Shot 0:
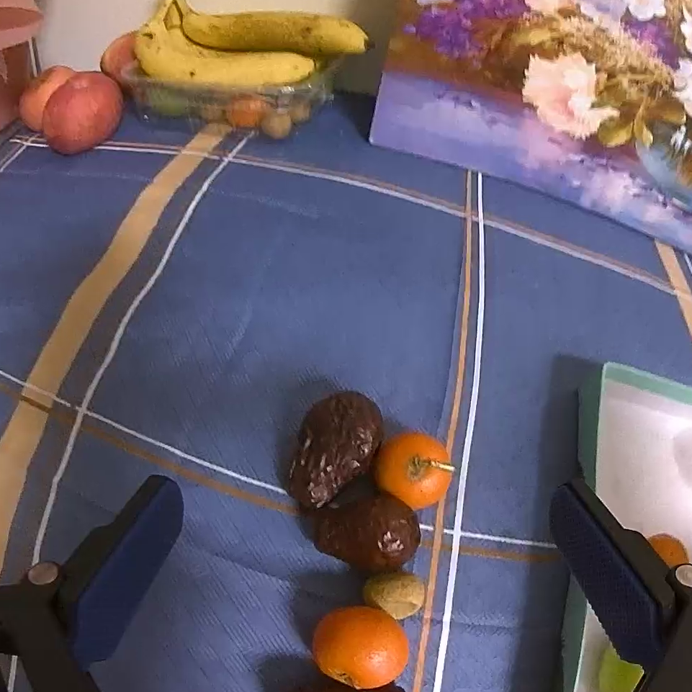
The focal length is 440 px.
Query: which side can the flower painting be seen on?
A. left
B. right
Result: B
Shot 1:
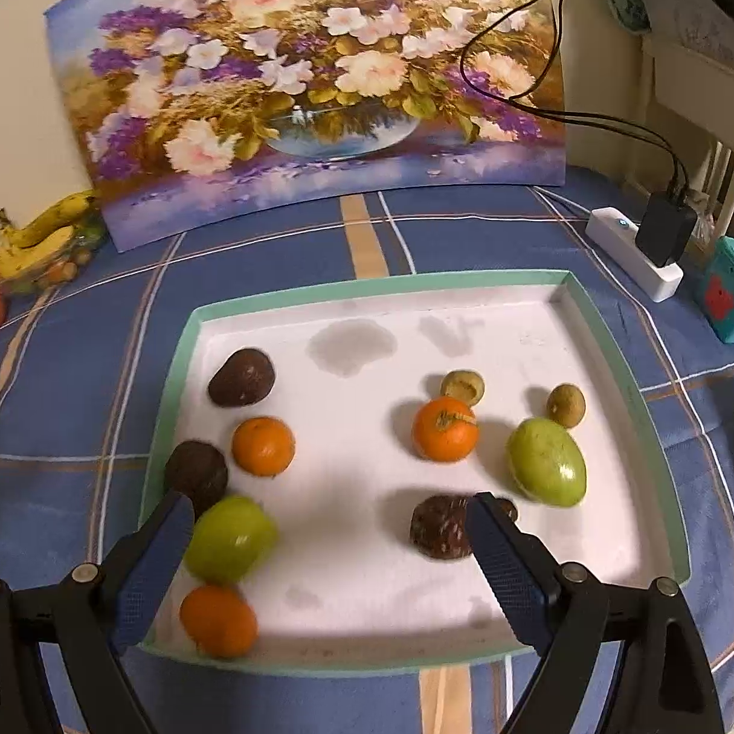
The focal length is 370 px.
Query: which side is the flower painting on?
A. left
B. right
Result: A
